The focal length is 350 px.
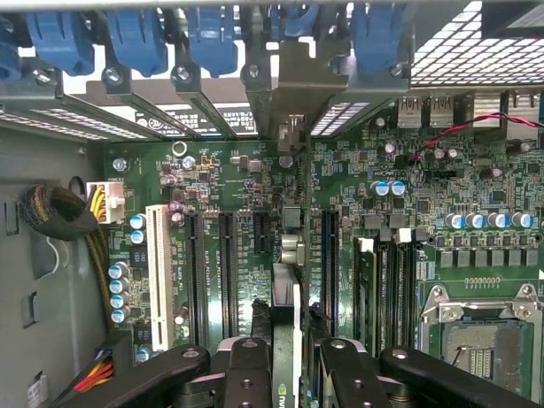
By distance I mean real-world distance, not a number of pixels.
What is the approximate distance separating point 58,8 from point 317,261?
0.18m

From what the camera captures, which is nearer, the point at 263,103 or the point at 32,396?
the point at 263,103

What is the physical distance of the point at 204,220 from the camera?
21.2 cm

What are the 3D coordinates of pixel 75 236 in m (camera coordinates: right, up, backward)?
(-0.091, -0.015, -0.160)

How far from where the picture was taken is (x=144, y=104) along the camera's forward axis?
11.9 cm

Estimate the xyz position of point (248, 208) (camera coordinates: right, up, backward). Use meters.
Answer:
(-0.014, -0.003, -0.211)

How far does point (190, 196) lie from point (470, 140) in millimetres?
172

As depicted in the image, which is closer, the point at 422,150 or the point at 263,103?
the point at 263,103

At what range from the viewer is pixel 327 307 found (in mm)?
213

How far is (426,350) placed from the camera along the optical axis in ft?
0.71

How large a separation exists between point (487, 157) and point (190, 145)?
17.9cm

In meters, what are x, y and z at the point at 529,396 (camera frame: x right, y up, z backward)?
(0.163, -0.122, -0.217)

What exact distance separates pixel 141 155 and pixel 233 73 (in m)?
0.13

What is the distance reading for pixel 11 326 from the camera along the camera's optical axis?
0.473ft

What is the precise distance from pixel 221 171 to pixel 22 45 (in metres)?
0.12

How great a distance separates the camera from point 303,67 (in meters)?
0.10

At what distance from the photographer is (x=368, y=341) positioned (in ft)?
0.70

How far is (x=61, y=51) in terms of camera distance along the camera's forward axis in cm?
8.8

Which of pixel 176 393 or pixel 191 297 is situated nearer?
pixel 176 393

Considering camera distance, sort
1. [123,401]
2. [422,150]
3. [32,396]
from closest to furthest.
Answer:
1. [123,401]
2. [32,396]
3. [422,150]

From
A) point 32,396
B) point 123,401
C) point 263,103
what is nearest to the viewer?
point 123,401

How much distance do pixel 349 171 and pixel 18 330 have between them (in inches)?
7.24

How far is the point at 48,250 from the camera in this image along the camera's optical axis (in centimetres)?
16.8
